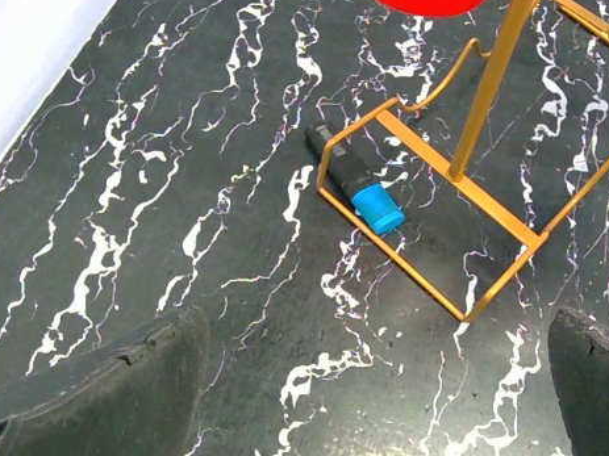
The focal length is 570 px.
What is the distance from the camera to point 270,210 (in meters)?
0.422

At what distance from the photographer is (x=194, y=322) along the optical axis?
0.475 ft

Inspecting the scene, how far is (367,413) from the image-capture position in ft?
1.148

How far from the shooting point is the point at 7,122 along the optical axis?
0.451 meters

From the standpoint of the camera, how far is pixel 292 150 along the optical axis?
450 mm

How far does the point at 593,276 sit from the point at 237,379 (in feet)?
0.879

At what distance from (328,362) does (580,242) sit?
21.8 cm

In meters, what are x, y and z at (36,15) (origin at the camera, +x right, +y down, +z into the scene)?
(-0.203, -0.163, 0.474)

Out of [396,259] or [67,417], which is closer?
[67,417]

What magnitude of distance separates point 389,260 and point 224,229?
0.119m

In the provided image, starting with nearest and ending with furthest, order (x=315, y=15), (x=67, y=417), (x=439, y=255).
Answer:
(x=67, y=417), (x=439, y=255), (x=315, y=15)

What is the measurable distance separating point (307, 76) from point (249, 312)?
0.216 m

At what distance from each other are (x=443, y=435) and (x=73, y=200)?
299mm

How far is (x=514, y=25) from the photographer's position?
27.4 cm

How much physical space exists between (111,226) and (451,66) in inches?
12.40

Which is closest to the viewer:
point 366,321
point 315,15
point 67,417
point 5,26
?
point 67,417

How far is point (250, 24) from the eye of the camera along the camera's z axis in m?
0.518

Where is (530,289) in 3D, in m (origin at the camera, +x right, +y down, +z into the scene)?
(0.165, 0.045, 0.395)

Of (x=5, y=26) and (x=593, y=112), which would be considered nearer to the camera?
(x=5, y=26)

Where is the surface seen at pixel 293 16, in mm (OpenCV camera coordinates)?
(-8, -191, 526)

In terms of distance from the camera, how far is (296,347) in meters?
0.371

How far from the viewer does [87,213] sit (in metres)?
0.417

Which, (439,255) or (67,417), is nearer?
(67,417)
